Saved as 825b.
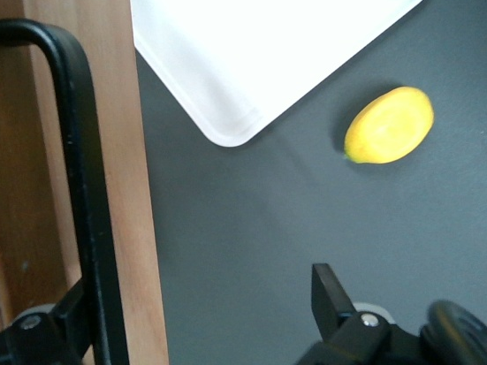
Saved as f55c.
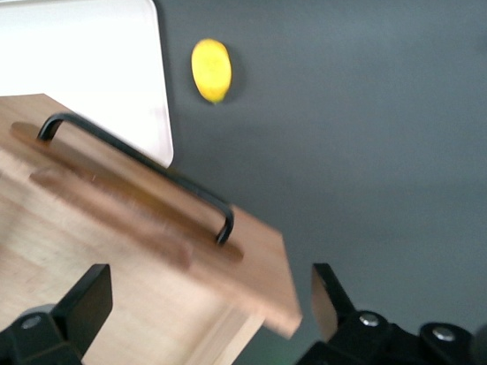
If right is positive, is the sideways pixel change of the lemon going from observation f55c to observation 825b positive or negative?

positive

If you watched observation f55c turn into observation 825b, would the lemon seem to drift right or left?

right

